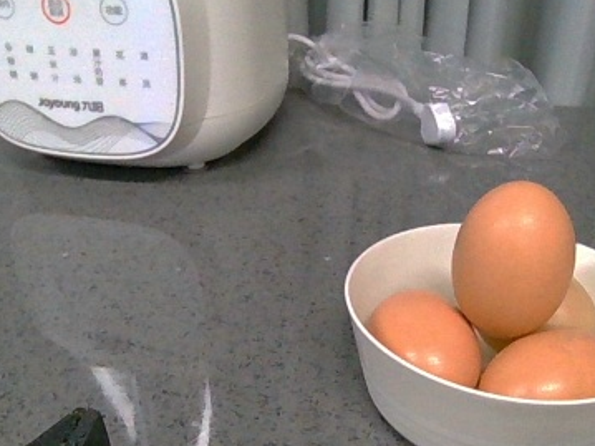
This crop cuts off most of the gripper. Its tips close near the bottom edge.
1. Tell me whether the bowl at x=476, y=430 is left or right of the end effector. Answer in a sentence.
To center on the bowl, the arm must translate right.
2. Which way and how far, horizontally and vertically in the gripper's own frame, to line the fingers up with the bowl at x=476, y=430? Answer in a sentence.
The alignment correction needed for the bowl at x=476, y=430 in the gripper's frame is 4.5 centimetres right and 7.7 centimetres down.
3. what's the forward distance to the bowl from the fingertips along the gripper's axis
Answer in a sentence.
Moving straight along its axis, the tool tip reaches the level of the bowl after 8.4 centimetres.
